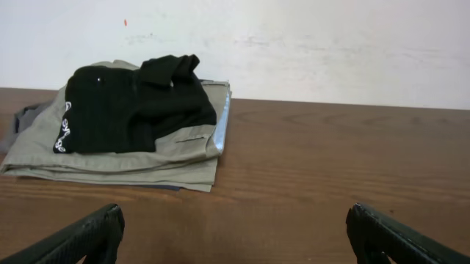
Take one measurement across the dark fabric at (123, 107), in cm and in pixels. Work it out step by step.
True span ≈ 20.7 cm
Edges: (63, 116), (207, 97)
Span in pixels = √((207 - 63)² + (116 - 97)²) = 145 px
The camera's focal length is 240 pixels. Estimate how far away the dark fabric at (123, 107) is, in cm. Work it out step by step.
Distance = focal length × true span / span in pixels = 240 × 20.7 / 145 = 34.3 cm
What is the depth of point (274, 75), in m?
0.582
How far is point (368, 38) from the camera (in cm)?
54.6
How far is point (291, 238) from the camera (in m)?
0.279
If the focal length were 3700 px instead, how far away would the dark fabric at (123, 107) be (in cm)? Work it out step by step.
Distance = focal length × true span / span in pixels = 3700 × 20.7 / 145 = 528.2 cm
